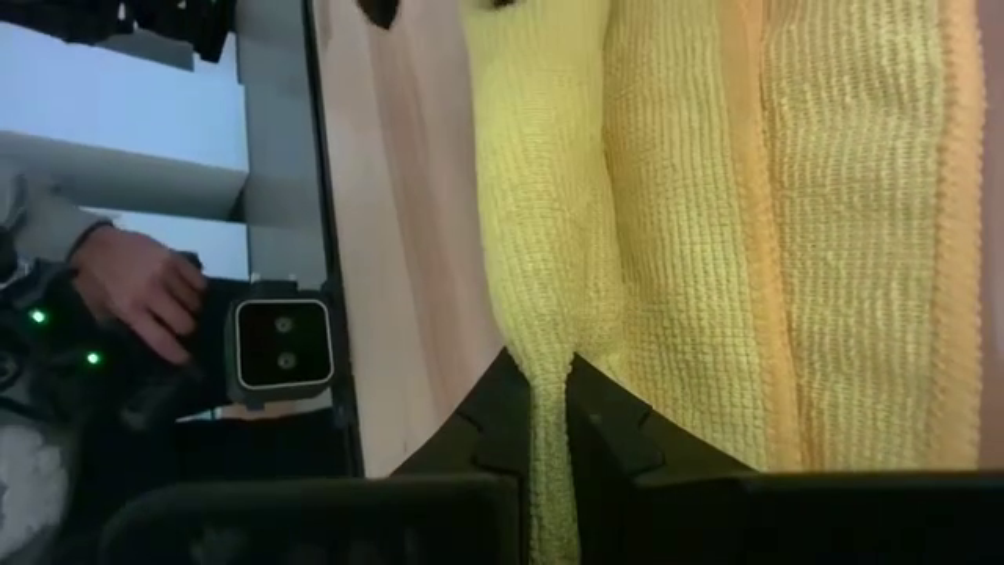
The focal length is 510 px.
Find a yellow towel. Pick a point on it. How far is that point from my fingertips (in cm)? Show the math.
Where the fingertips would meet: pixel (548, 369), depth ≈ 10.9 cm
Yellow towel: pixel (730, 140), depth ≈ 10.1 cm
Ahead = object depth - fingertip depth = 10.1 - 10.9 = -0.8 cm
Right of the fingertips ≈ 3.6 cm
Down from the fingertips ≈ -4.7 cm
Total distance = √(ahead² + right² + down²) = √((-0.8)² + 3.6² + (-4.7)²) = 6.0 cm
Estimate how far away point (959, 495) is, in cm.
3.5
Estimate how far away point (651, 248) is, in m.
0.10
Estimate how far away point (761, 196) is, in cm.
9.9
